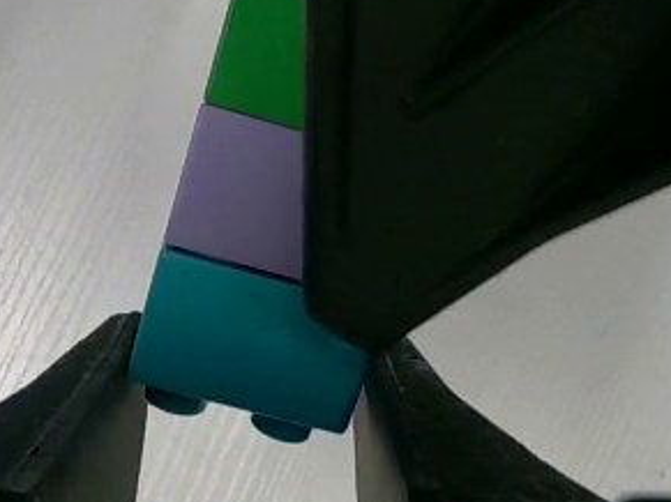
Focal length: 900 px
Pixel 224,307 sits 0.118 meters from the camera.
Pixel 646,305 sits 0.280 meters from the camera.
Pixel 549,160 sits 0.095 meters from the camera.
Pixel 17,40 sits 0.257 meters from the camera.
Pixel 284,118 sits 0.114 meters from the camera.
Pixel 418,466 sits 0.087 meters from the camera.
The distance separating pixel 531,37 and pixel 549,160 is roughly 0.015 meters.
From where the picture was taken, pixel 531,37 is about 0.084 meters away.
